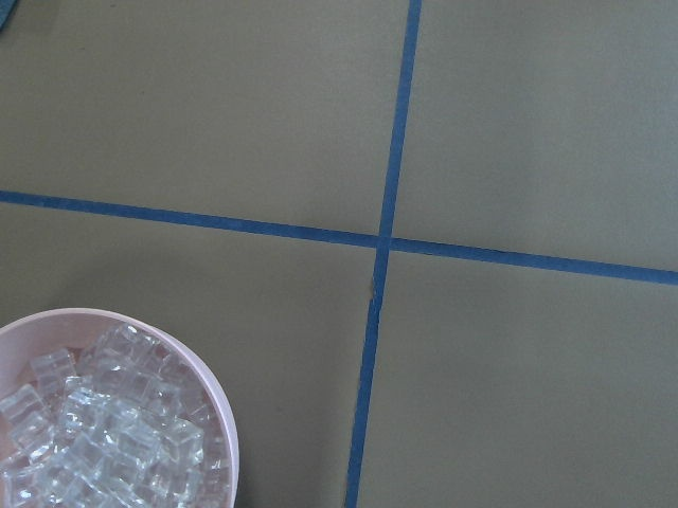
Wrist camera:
distance from camera to the spot at (410, 304)?
(A) 383 mm
(B) 2509 mm
(C) 1340 mm
(D) 716 mm
A
How far away from the viewer does the ice located at (101, 434) sit?
(A) 657 mm
(B) 326 mm
B
How far is the spot at (297, 481) to the spot at (410, 304)?
(A) 77 mm
(B) 160 mm
B
From the camera, how far is the spot at (598, 451)?
(A) 360 mm
(B) 169 mm
A
Estimate the distance between the camera and the spot at (617, 479).
(A) 178 mm
(B) 357 mm
B
Judging from the image, how far is the ice located at (101, 434) from the spot at (598, 451)?
(A) 352 mm
(B) 85 mm
(C) 173 mm
(D) 42 mm
A
Camera distance of the spot at (376, 428)?
(A) 708 mm
(B) 374 mm
B
For this image, determine the depth of the spot at (491, 148).
(A) 701 mm
(B) 391 mm
B
